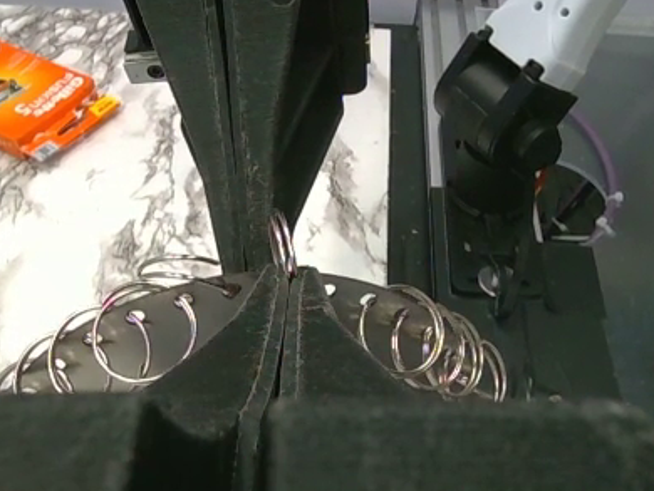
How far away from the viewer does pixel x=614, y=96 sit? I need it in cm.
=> 64.6 centimeters
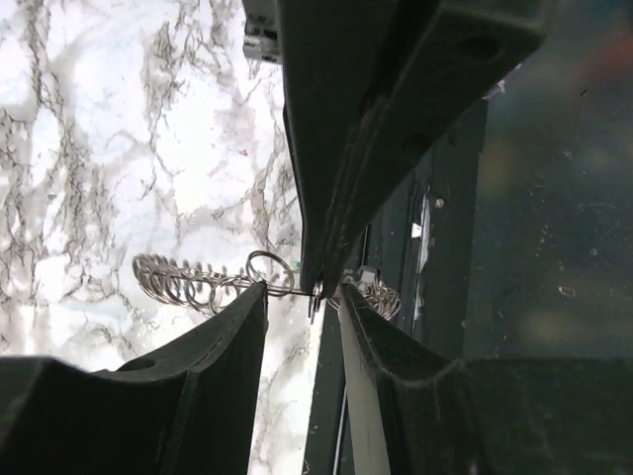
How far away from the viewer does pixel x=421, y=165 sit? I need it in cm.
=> 43.9 centimeters
